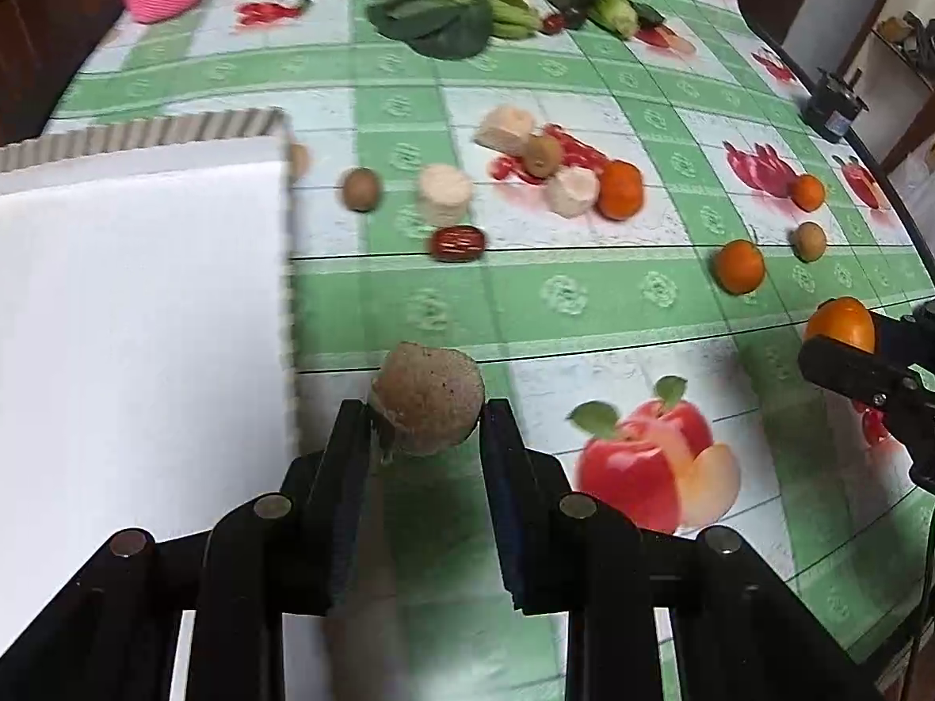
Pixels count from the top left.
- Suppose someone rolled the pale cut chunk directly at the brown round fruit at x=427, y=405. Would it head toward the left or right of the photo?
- Left
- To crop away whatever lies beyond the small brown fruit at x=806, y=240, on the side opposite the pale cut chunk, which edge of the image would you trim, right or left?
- Right
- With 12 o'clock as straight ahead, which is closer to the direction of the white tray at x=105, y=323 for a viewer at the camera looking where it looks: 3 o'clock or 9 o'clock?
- 9 o'clock
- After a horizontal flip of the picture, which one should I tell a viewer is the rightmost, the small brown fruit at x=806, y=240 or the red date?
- The red date
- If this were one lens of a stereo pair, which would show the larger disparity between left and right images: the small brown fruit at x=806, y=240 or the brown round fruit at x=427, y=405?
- The brown round fruit
